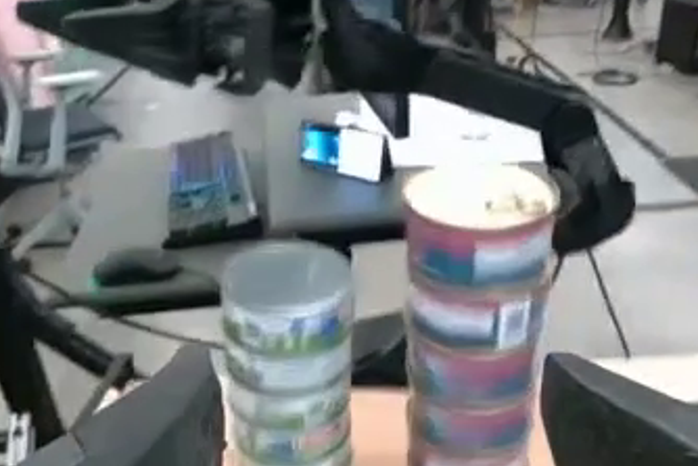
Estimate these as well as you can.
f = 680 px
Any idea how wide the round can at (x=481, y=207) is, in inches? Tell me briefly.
Somewhere near 3.1 in.
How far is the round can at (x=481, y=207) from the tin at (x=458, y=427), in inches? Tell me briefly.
Best guess: 5.5 in.
